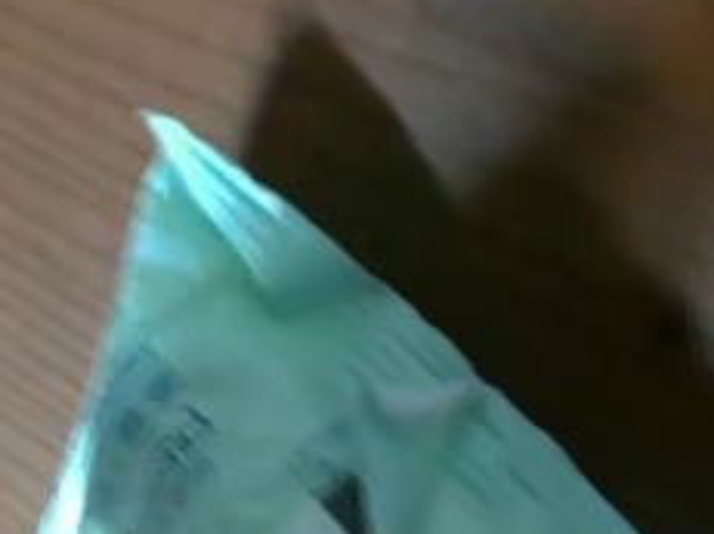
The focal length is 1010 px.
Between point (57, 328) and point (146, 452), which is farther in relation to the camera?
point (57, 328)

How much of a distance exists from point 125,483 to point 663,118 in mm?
61

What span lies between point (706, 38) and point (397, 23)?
0.029 meters

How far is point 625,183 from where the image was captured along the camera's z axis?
96mm

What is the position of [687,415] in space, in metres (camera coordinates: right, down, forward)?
(0.031, 0.014, 0.097)

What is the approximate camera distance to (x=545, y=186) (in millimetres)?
99

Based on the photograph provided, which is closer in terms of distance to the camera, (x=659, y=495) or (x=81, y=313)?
(x=659, y=495)

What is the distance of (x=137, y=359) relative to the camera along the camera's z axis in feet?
0.322

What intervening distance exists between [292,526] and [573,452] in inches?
1.29

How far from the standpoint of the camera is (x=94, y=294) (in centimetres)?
13.0

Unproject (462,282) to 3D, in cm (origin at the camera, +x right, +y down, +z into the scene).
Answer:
(1.1, 0.2, 10.5)

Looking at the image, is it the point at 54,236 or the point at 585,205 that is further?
the point at 54,236

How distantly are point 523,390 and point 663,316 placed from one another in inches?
0.64

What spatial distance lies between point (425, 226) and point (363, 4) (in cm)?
2.3

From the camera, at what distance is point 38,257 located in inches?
5.24

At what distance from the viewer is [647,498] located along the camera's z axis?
0.101 m

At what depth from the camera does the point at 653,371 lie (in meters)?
0.098

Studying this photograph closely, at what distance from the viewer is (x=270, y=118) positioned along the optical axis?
0.366 ft

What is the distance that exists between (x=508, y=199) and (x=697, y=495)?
0.112 ft

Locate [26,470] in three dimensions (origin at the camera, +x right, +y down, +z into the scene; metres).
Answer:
(-0.049, 0.030, 0.145)

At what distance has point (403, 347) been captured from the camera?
0.314 ft
